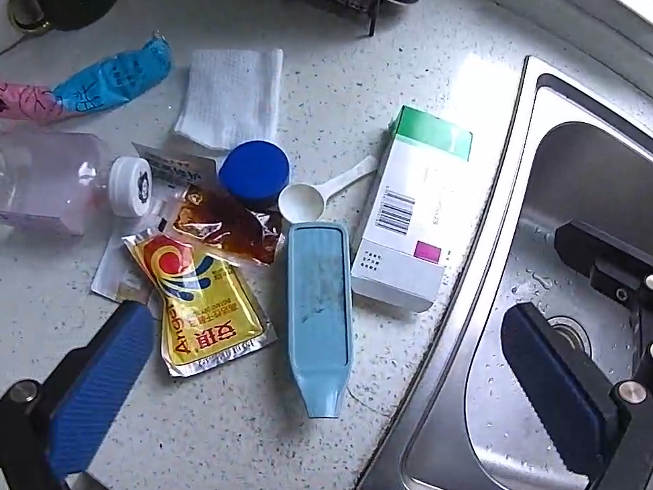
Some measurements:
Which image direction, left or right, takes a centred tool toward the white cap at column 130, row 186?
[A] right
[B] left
B
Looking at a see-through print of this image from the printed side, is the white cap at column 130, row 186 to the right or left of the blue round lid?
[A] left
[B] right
A
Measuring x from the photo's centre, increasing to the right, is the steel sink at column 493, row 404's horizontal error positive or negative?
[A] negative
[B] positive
B
